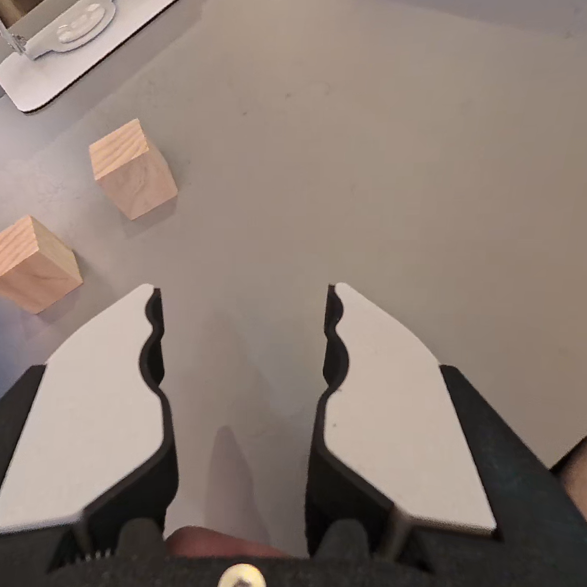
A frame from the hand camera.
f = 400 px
Seen from the camera, point (372, 235) lies at a depth of 8.4 in.
Measured from the camera, the white stand @ (93, 39) is 16.5 in away.
Straight-line distance, point (499, 206) to the white stand @ (93, 39): 17.6 in.
In the comparison between point (332, 157) and point (499, 206), the closer to the camera is point (499, 206).
The grey table @ (414, 161) appears at a camera distance of 9.1 in.
The depth gap between point (254, 231) and the farther point (135, 72) is 5.2 in.
